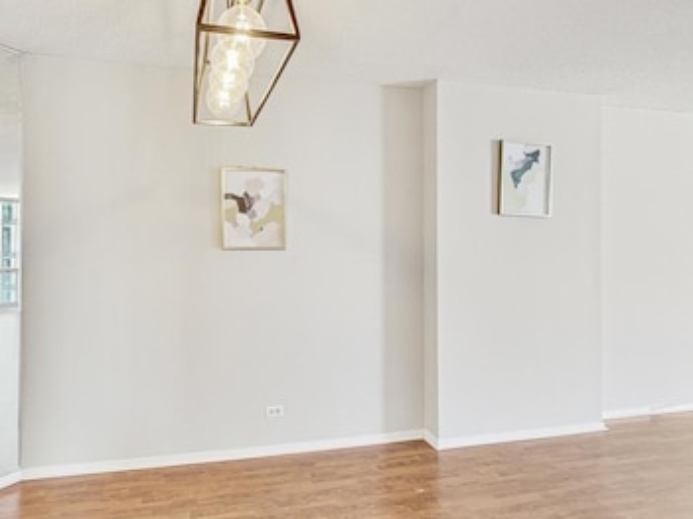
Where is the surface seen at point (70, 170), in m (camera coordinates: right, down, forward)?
(-1.77, -0.56, 3.32)

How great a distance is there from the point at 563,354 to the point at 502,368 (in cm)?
56

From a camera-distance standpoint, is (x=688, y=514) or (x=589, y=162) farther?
(x=589, y=162)

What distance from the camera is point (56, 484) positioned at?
9.93 ft

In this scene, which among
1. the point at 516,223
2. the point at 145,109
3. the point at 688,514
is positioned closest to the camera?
the point at 688,514

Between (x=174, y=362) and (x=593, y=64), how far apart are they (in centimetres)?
341

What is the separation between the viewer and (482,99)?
4187 millimetres

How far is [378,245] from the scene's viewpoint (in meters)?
4.05

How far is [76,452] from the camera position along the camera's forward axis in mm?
3202

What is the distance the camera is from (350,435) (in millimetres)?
3866

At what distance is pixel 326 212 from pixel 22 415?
96.0 inches

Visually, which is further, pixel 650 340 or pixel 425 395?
pixel 650 340

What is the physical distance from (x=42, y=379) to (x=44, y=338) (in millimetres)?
264

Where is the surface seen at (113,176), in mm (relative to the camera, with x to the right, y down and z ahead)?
(-1533, -531, 3415)

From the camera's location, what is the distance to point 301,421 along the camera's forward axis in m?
3.74

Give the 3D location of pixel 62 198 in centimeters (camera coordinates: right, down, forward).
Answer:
(-182, -38, 329)

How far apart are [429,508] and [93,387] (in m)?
2.22

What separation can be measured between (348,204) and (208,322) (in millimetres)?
1336

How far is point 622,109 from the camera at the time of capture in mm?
5009

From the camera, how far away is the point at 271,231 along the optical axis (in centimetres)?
373

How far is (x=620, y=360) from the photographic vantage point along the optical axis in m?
4.87

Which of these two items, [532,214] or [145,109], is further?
[532,214]

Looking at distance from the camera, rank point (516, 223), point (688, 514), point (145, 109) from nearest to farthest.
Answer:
point (688, 514) → point (145, 109) → point (516, 223)
